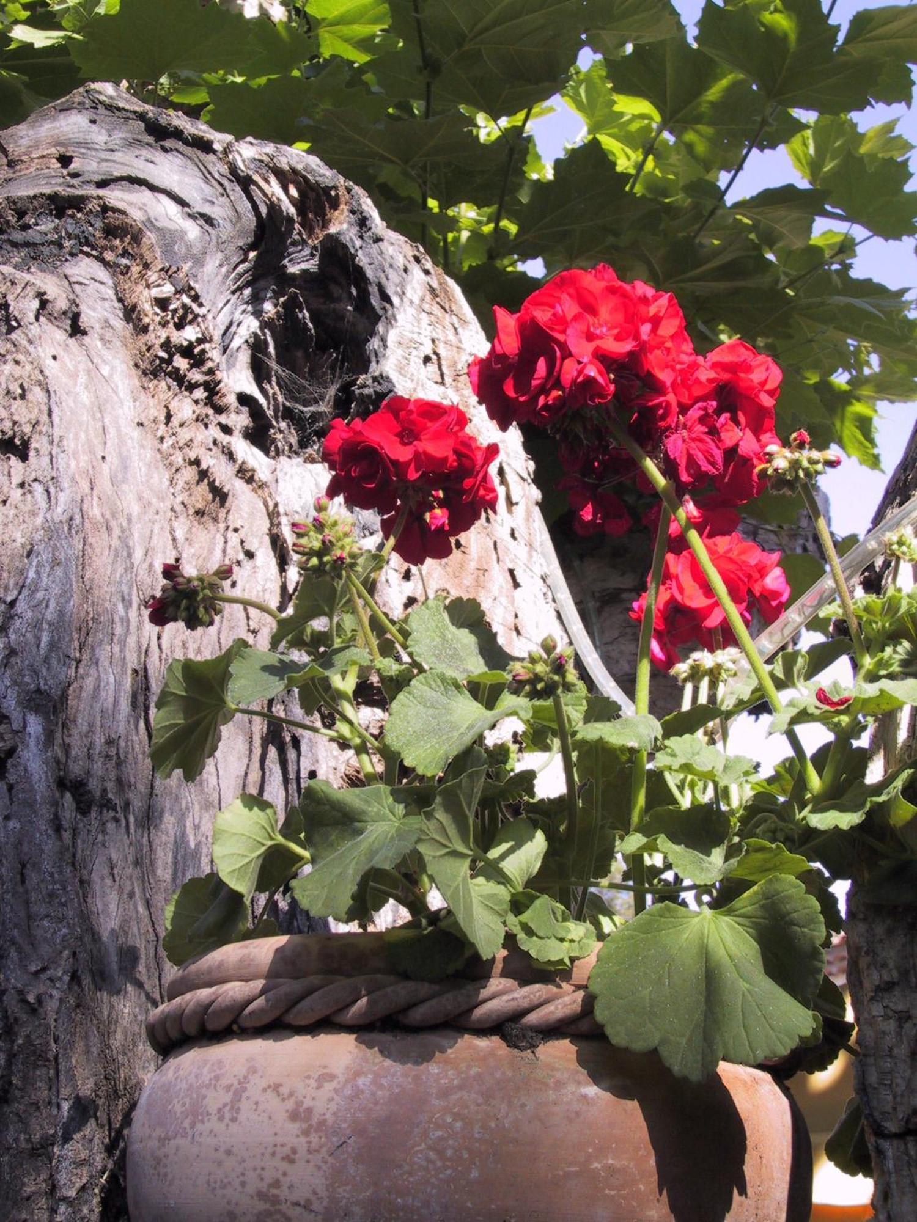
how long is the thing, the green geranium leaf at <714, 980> 5 inches
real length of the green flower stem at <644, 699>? 9 inches
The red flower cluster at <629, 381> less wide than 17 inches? yes
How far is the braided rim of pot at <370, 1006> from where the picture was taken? 35 inches
